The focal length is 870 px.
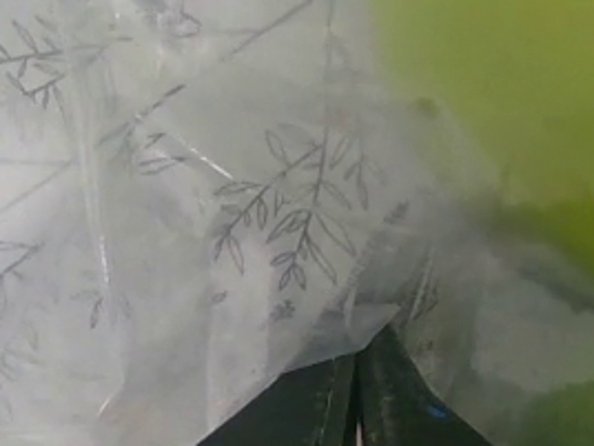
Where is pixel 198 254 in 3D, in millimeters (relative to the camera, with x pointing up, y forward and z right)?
(-5, 150, -17)

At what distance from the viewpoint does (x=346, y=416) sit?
0.099 metres

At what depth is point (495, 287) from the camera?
0.139m

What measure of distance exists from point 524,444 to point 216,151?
74 mm

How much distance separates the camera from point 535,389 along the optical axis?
14.5cm

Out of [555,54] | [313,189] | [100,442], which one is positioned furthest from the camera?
[100,442]

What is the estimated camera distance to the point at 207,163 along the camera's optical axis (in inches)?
5.58

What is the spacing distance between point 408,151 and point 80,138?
5.3 centimetres

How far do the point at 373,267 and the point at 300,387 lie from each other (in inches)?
1.64

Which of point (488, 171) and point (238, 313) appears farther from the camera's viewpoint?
point (238, 313)

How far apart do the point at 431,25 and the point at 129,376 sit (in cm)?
8.7

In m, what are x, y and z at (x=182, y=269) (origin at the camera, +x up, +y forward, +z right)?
(-0.008, 0.152, -0.019)

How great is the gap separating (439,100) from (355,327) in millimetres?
37

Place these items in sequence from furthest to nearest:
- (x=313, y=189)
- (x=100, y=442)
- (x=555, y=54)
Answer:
1. (x=100, y=442)
2. (x=313, y=189)
3. (x=555, y=54)

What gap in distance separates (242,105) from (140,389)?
0.201 feet

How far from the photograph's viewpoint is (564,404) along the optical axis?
14.5 centimetres

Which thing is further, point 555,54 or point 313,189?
point 313,189

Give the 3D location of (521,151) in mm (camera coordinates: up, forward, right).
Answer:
(10, 126, 33)

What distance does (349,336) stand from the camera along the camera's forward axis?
0.423 ft

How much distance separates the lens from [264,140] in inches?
5.44

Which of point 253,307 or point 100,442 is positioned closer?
point 253,307

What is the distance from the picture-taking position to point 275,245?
0.146 m

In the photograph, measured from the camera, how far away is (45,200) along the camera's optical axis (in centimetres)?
15.0
